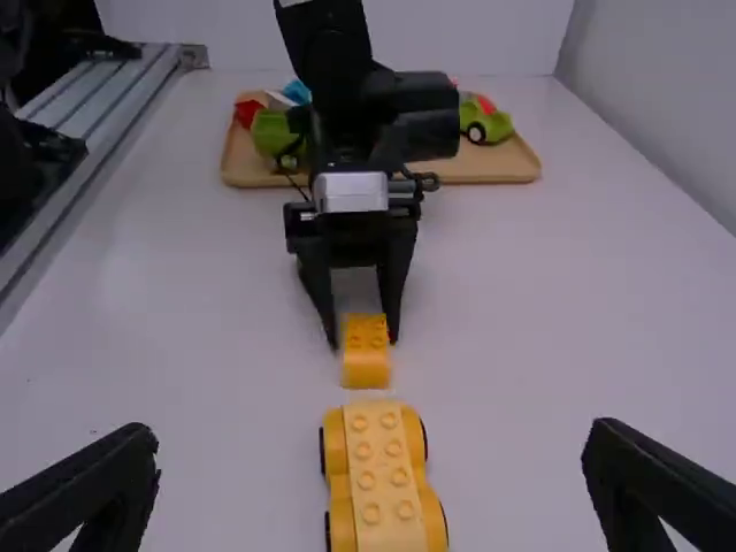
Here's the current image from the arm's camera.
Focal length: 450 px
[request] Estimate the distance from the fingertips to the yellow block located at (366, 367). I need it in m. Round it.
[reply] 0.21 m
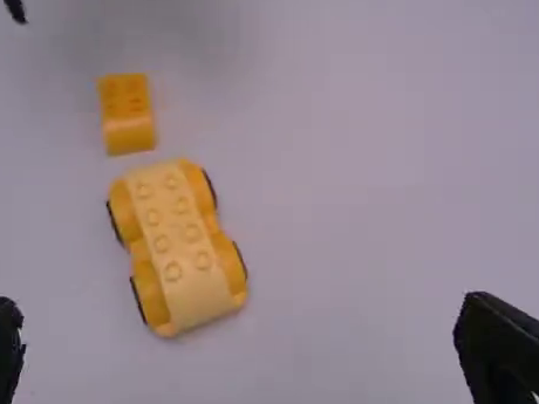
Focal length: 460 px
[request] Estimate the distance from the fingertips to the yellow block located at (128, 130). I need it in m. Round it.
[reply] 0.22 m
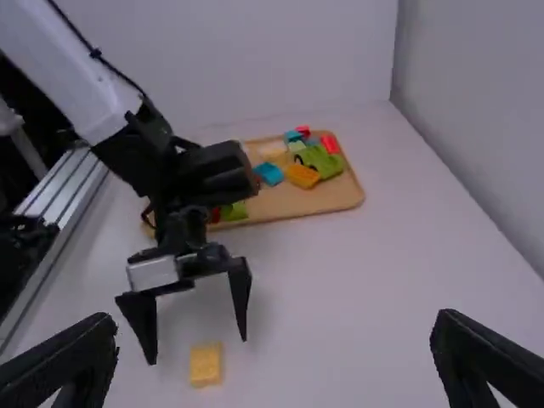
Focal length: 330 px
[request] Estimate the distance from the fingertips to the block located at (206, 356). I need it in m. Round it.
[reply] 0.31 m
